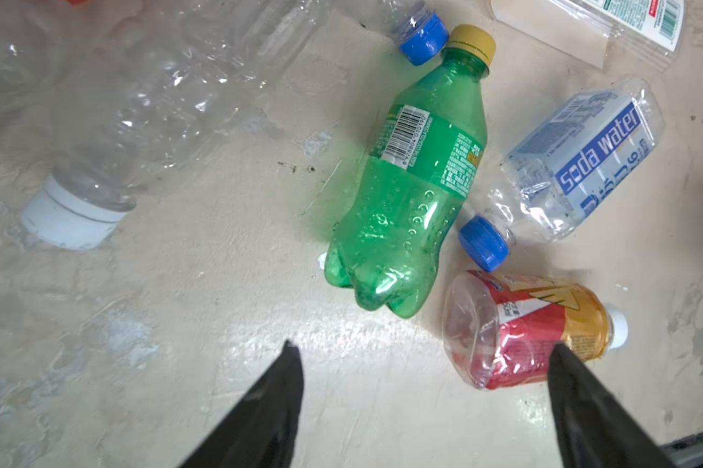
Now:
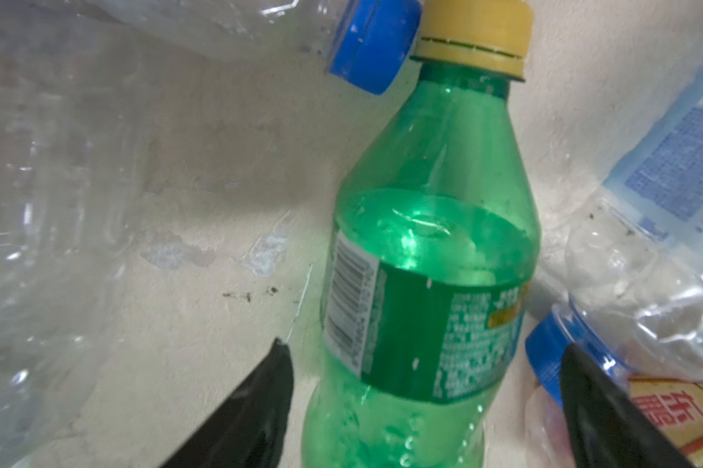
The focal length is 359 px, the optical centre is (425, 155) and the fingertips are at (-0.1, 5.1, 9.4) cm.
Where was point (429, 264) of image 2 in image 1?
[450, 119]
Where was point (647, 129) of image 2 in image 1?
[527, 137]
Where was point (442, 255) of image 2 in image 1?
[454, 120]
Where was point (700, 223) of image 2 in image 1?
[548, 153]
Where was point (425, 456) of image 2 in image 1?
[423, 231]
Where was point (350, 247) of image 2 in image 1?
[412, 109]
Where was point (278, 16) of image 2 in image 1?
[399, 9]
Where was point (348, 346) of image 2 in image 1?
[402, 155]
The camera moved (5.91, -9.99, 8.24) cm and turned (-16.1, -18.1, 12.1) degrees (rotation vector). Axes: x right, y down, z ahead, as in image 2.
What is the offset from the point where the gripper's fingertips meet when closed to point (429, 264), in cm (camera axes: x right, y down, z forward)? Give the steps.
Match in image 1: (450, 119)
Lens distortion: small
Without the rotation = (450, 119) rotated by (16.1, 18.1, -12.1) degrees = (556, -15)
Shift in y = -15 − 264 = -279 px
Pixels from centre = -15 − 155 = -170 px
Depth = (focal length × move down − pixels from centre × move ahead) / shift = (359 × (-9.99) − (-170) × 8.24) / (-279) = (-3586.41 − (-1400.8)) / (-279) = -2185.61 / (-279) = 7.8 cm
Right of the camera ≈ 0.1 cm
Down from the camera ≈ 2.2 cm
Offset = (right, down, depth) − fingertips = (0.1, 2.2, 7.8) − (-0.1, 5.1, 9.4) = (0.2, -2.9, -1.6) cm
Would the fingertips close on that exact spot? no
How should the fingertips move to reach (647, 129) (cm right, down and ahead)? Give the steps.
Match in image 1: (527, 137)
Lens distortion: small
Without the rotation = (527, 137) rotated by (16.1, 18.1, -12.1) degrees = (660, -21)
Shift in y = -21 − 129 = -150 px
Pixels from centre = -21 − 155 = -176 px
Depth = (focal length × move down − pixels from centre × move ahead) / shift = (359 × (-9.99) − (-176) × 8.24) / (-150) = (-3586.41 − (-1450.24)) / (-150) = -2136.17 / (-150) = 14.2 cm
Right of the camera = (x − centre x) × depth / focal length = (647 − 425) × 14.2 / 359 = 8.8 cm
Down from the camera = (y − centre y) × depth / focal length = (129 − 155) × 14.2 / 359 = -1.0 cm
Offset = (right, down, depth) − fingertips = (8.8, -1.0, 14.2) − (-0.1, 5.1, 9.4) = (8.9, -6.1, 4.8) cm
Would the fingertips close on that exact spot? no
